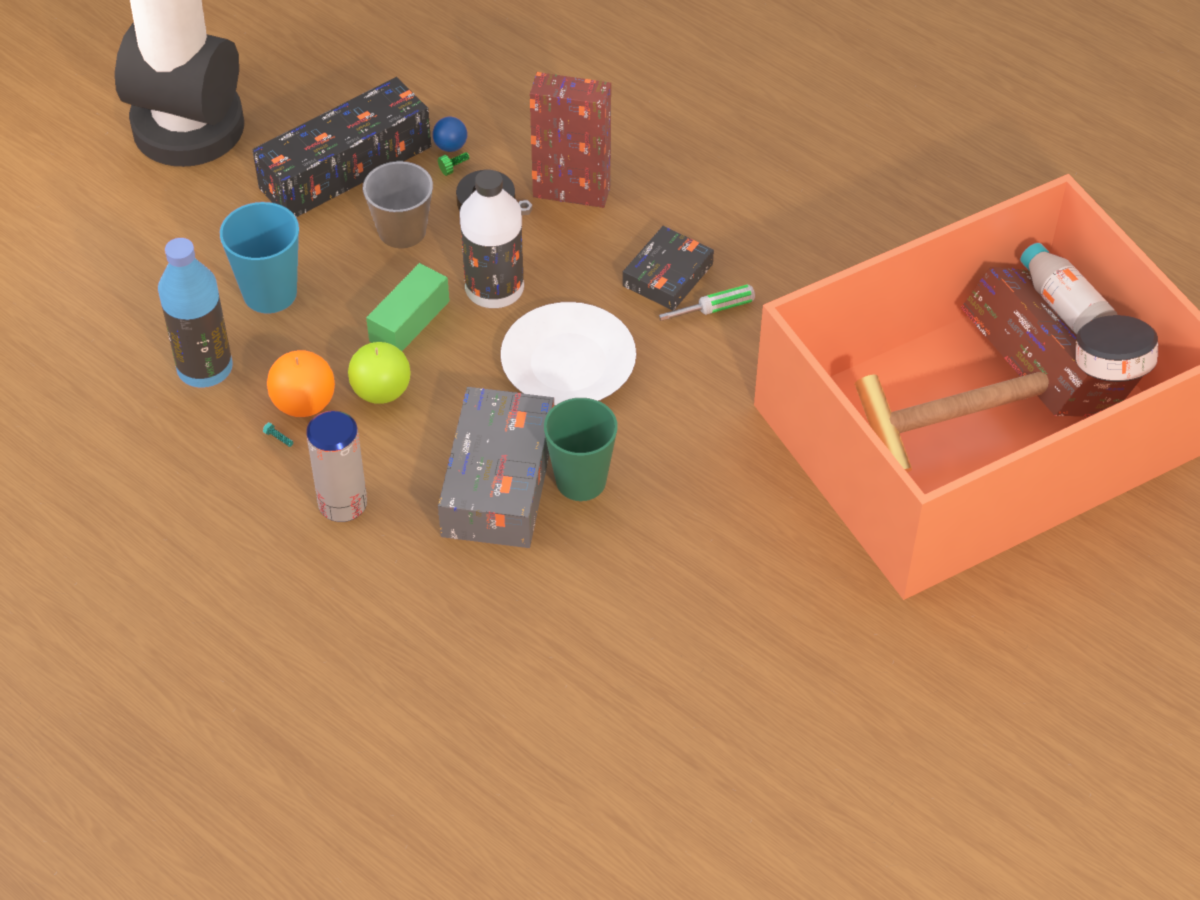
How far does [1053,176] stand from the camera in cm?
273.1

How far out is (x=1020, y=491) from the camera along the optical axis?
90.87 inches

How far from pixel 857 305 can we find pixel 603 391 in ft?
0.98

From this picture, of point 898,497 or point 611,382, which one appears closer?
point 898,497

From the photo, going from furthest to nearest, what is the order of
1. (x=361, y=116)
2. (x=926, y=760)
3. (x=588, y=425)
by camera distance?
(x=361, y=116) > (x=588, y=425) > (x=926, y=760)

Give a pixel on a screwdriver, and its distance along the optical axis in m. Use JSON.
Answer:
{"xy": [716, 302], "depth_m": 2.579}

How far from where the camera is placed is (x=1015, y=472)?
227.1 cm

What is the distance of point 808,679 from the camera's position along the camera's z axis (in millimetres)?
2293

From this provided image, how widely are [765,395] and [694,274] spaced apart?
20.7cm

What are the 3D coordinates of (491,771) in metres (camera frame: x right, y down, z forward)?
(-0.108, 0.320, 2.227)

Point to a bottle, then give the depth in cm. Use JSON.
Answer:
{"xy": [1064, 288], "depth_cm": 245.7}

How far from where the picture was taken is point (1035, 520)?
7.796 ft

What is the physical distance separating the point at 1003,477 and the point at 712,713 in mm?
379

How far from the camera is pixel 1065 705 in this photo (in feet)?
7.46

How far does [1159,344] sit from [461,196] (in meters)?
0.83

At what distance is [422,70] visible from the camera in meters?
2.84

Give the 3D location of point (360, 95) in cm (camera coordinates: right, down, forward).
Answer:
(-29.1, -43.0, 271.8)

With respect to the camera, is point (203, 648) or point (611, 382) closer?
point (203, 648)

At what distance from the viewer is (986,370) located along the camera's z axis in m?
2.54
